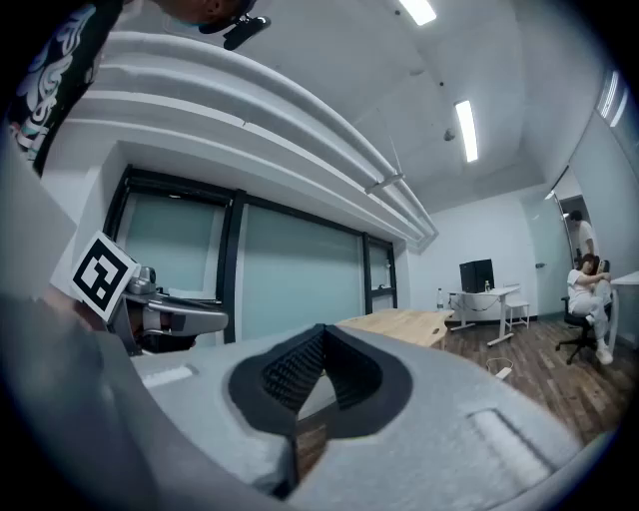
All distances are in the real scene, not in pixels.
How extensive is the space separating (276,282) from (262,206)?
692 mm

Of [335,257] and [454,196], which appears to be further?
[454,196]

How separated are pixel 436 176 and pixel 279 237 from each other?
3.841m

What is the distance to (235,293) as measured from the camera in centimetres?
104.4

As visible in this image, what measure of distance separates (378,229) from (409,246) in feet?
4.037

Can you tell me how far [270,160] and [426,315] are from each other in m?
1.861

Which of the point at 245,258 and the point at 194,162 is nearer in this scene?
the point at 194,162

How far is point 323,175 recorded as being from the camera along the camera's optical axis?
50.62 inches

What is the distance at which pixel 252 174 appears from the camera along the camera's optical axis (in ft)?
2.995

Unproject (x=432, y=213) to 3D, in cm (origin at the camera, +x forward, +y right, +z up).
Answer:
(311.2, 263.8, 90.7)

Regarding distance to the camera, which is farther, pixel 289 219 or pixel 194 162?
pixel 289 219

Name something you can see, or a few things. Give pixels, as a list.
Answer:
- monitor (477,275)

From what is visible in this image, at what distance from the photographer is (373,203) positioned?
5.860 ft

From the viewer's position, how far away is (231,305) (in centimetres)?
92.5

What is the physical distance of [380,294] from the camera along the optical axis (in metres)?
2.346

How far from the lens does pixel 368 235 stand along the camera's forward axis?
227.8cm

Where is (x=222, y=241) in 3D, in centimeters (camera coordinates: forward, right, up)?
(98.6, -73.9, 7.1)

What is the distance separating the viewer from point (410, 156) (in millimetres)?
2422
